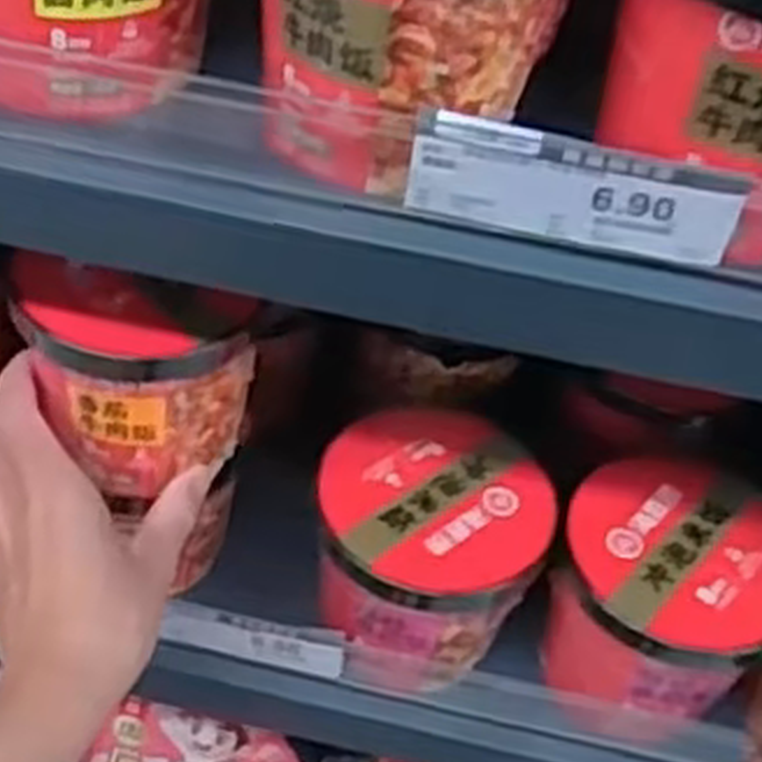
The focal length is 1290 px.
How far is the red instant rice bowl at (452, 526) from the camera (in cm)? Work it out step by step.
Edge pixels: (437, 409), (437, 676)
True size ~ 13.2 cm
Size in the image = 676 - 409 = 267 px
Depth = focal length * true size / size in the image = 1290 * 13.2 / 267 = 63.8 cm
